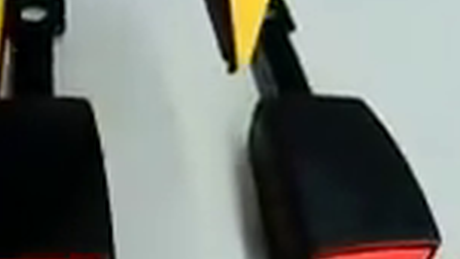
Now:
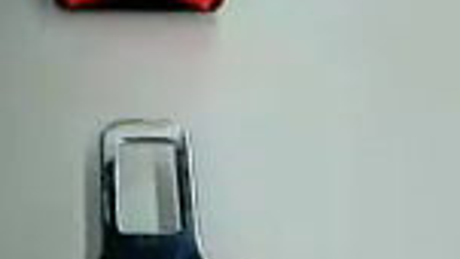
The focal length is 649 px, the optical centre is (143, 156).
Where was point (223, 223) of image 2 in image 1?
out of view
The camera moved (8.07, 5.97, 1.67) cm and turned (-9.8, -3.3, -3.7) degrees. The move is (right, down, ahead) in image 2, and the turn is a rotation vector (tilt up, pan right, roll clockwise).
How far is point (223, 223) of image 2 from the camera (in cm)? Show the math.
Same point in image 1: out of view, so can't triangulate
Depth ≈ 16.4 cm
